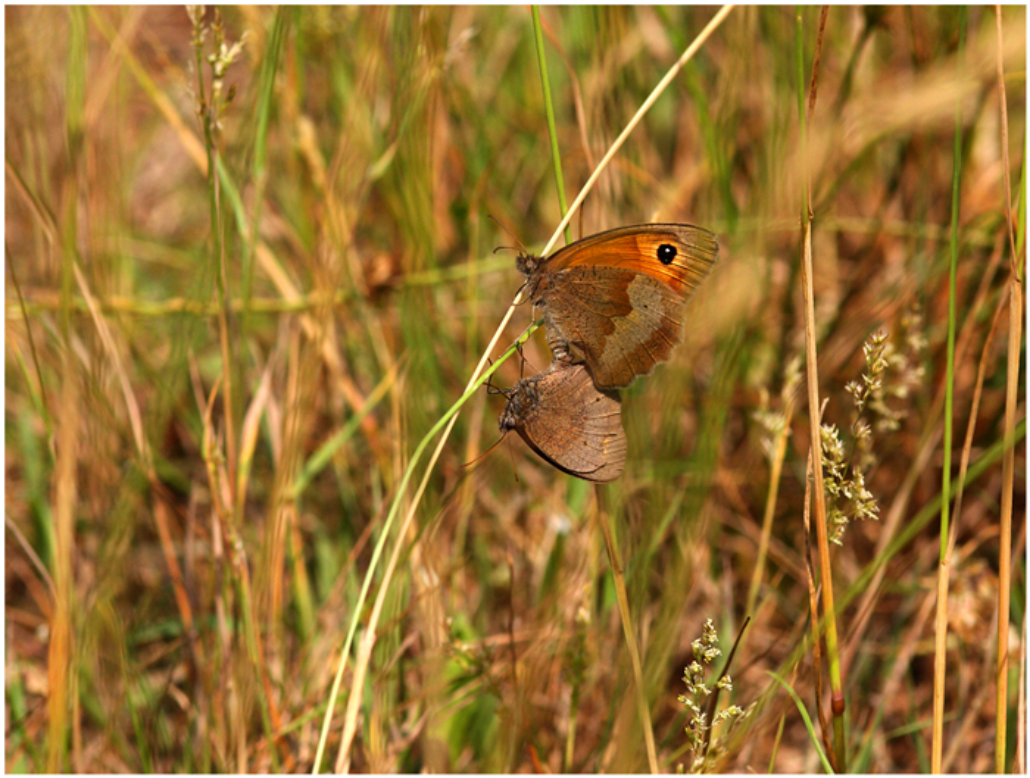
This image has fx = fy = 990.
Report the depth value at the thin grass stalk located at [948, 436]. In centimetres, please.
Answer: 12.7 cm
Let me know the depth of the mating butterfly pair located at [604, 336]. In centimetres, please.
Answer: 15.0 cm
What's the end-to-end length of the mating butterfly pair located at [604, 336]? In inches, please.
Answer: 1.5 in
